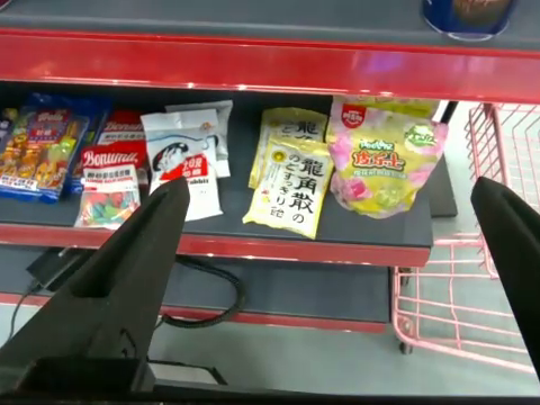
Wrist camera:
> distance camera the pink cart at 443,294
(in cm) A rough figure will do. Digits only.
103
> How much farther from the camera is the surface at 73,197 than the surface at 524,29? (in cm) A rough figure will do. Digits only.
46
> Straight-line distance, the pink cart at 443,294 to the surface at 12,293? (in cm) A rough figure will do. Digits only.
120
